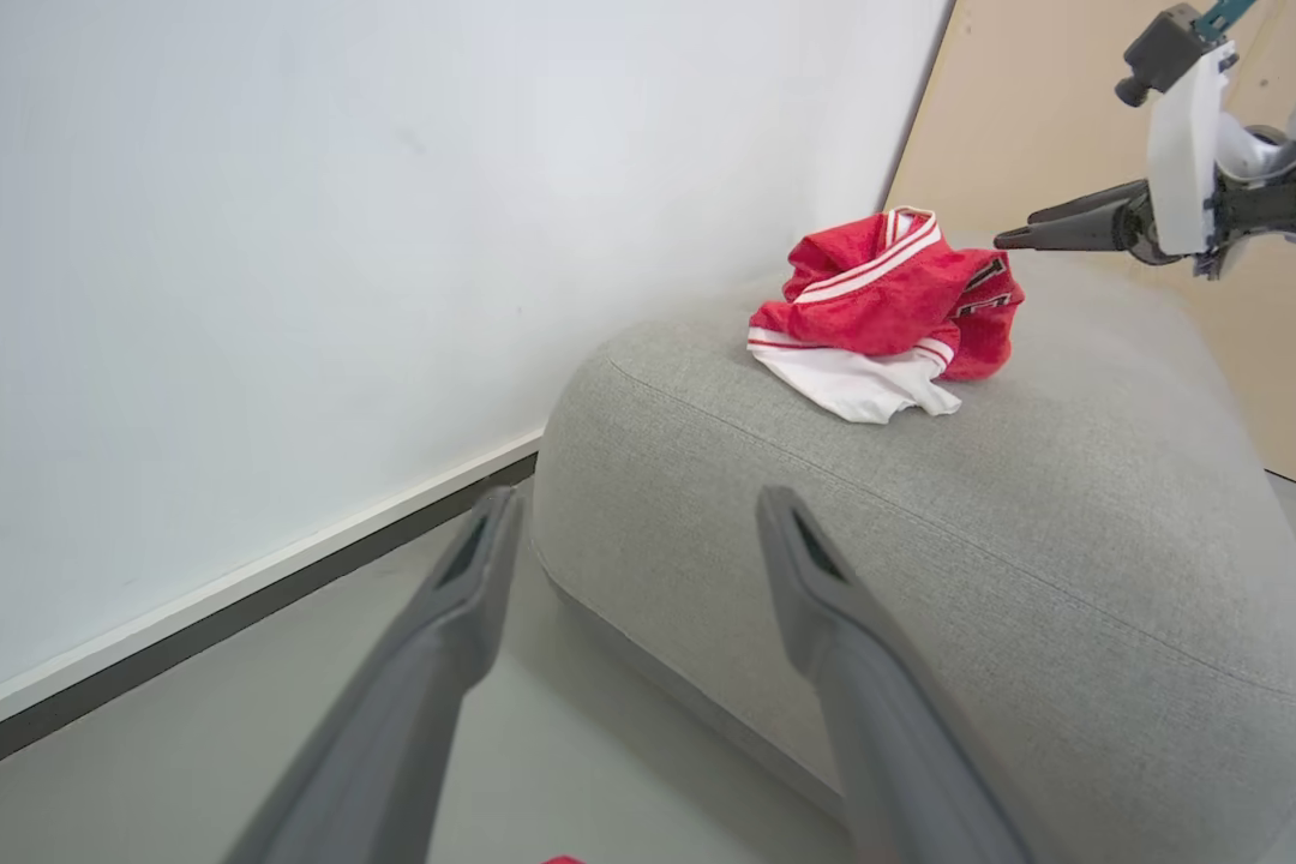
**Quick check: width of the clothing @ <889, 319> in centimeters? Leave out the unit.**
18.4

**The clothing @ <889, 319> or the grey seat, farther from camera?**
clothing

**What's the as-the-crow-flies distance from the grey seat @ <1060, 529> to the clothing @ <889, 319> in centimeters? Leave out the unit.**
17.4

